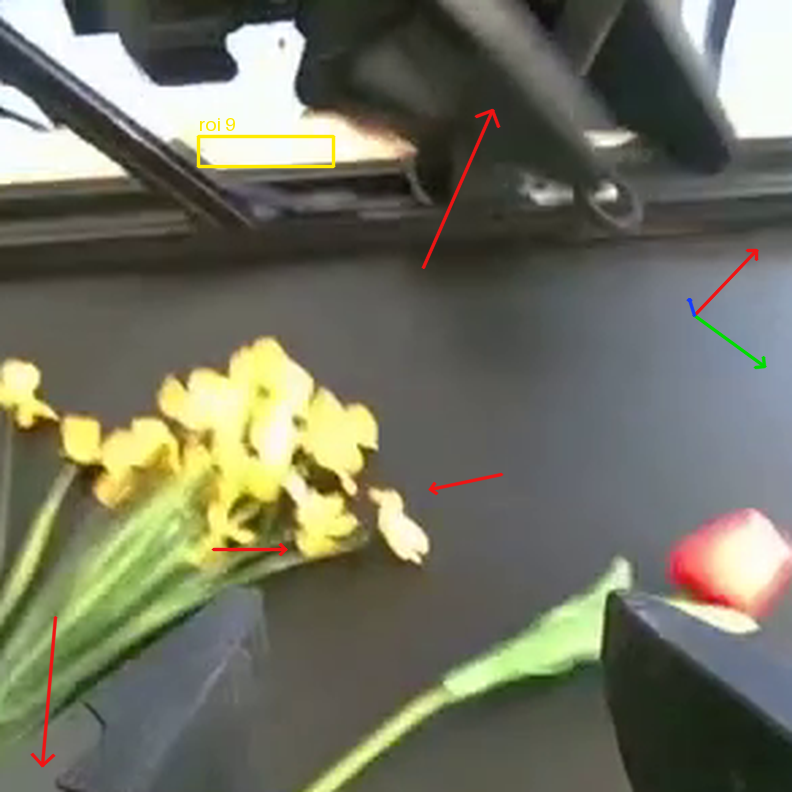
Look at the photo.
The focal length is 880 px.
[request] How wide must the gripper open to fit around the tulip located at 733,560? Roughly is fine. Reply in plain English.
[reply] The width across the tulip located at 733,560 works out to 0.04m.
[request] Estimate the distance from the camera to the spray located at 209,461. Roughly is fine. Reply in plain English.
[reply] As far as I can tell, the spray located at 209,461 is 0.34m from the camera.
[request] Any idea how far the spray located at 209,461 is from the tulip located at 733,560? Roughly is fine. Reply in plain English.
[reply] The tulip located at 733,560 lies at a distance from the spray located at 209,461 of about 0.19m.
